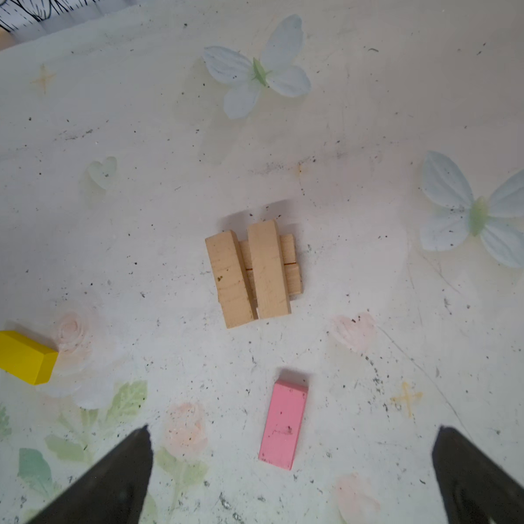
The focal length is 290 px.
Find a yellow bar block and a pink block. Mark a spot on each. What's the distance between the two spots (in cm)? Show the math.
Yellow bar block: at (20, 355), depth: about 28.6 cm
Pink block: at (288, 401), depth: about 24.3 cm
Difference across the image: about 26.3 cm
Depth difference = 28.6 - 24.3 = 4.3 cm
Straight-line distance = sqrt(difference across the image^2 + depth difference^2) = sqrt(26.3^2 + 4.3^2) = 26.6 cm
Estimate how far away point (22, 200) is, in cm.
32.0
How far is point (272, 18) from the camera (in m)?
0.295
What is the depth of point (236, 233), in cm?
27.9
